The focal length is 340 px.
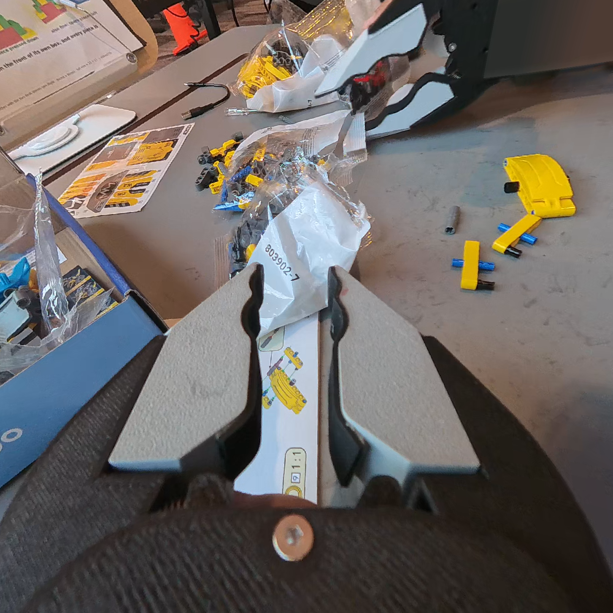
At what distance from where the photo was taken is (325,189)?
0.187 meters

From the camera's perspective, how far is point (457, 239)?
0.778 ft

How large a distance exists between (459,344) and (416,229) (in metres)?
0.098

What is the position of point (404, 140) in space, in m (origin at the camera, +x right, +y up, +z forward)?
(0.094, 0.161, 0.327)

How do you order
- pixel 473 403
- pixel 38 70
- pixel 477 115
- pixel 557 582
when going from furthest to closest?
pixel 38 70 > pixel 477 115 > pixel 473 403 > pixel 557 582

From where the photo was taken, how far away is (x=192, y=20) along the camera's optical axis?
9.408 feet

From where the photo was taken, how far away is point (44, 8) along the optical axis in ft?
1.243

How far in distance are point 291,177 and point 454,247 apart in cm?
11.9

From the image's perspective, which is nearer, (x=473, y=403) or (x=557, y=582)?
(x=557, y=582)

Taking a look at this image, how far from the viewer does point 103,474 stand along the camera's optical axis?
6.1 cm

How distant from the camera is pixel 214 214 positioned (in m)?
0.309

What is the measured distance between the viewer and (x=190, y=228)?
0.303m

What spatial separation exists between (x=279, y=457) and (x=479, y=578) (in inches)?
5.19

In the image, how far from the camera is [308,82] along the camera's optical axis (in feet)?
1.267

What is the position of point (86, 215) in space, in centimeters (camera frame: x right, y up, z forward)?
(-23.1, 9.6, 34.8)

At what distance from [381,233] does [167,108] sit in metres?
0.435

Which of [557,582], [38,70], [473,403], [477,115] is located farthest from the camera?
[38,70]

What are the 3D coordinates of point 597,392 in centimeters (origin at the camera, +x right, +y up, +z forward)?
(13.5, -4.0, 16.3)

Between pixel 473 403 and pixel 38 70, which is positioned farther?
pixel 38 70

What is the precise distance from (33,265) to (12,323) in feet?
0.200

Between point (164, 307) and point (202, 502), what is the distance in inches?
8.30

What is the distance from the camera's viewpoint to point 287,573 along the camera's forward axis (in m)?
0.047
